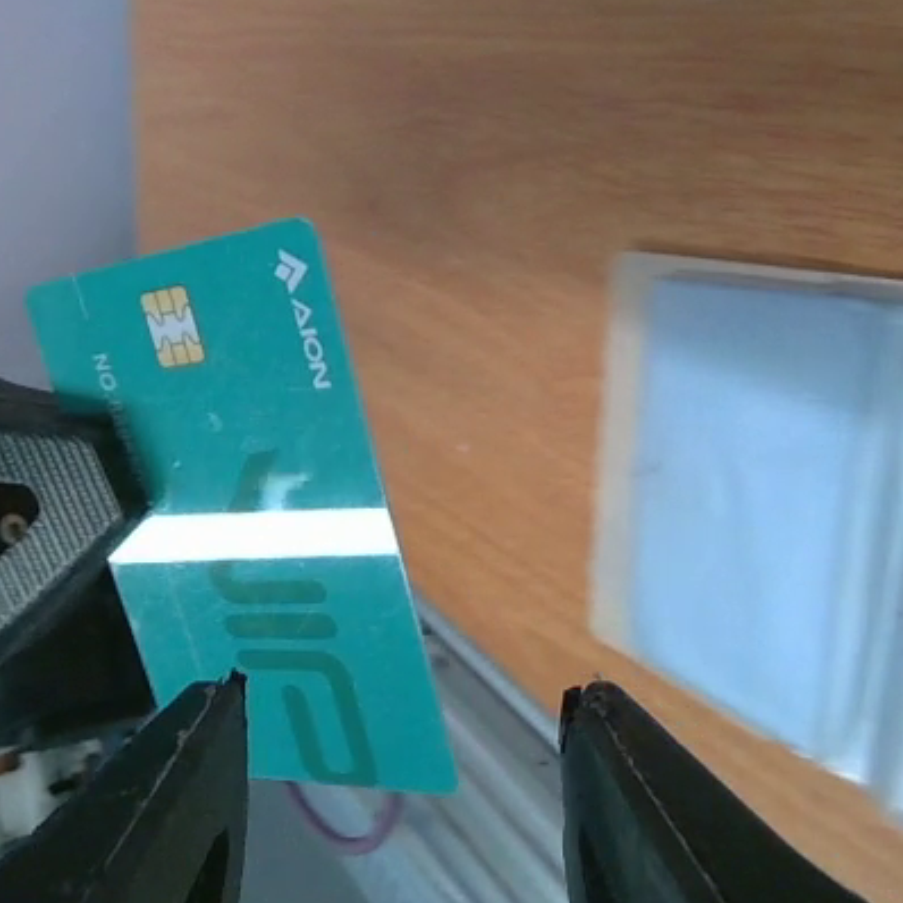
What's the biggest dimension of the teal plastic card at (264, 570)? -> 8.5 cm
